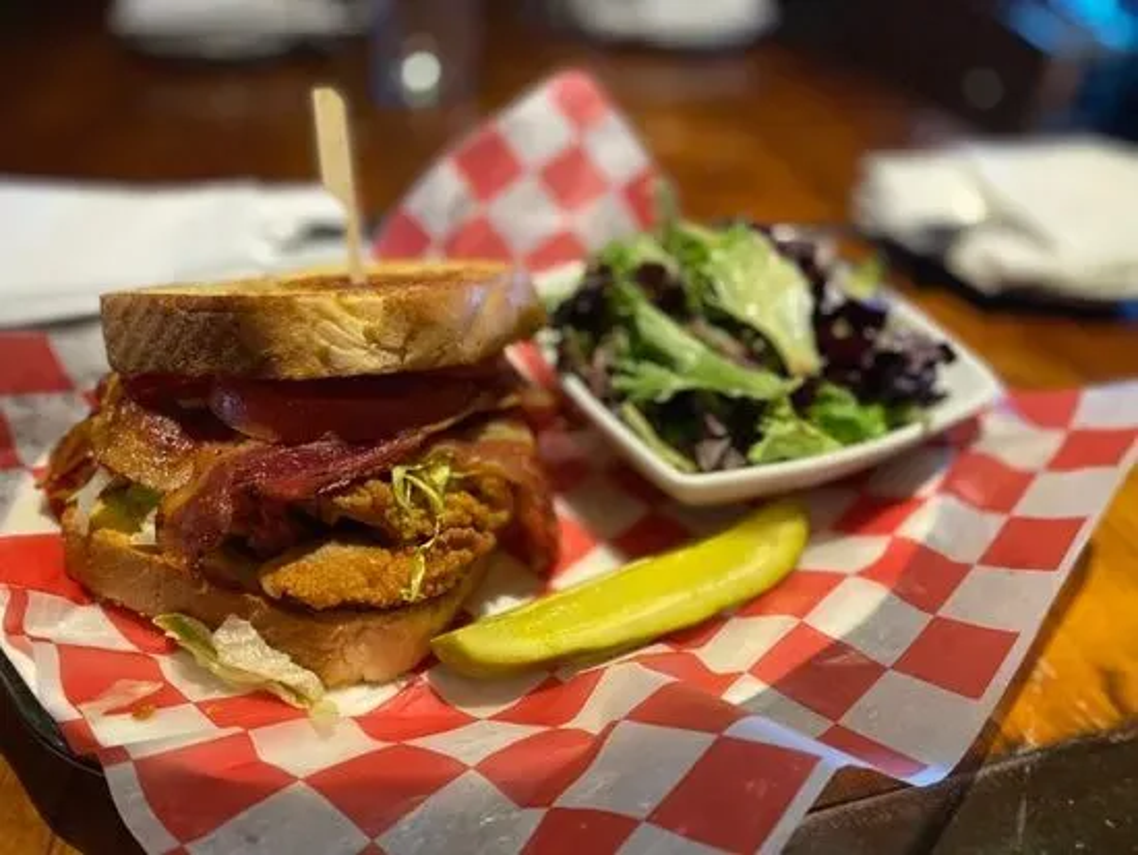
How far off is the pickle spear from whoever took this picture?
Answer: 19.5 in
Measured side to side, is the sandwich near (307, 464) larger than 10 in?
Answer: No
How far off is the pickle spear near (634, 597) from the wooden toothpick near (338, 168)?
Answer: 5.4 in
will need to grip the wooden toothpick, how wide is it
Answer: 0.3 in
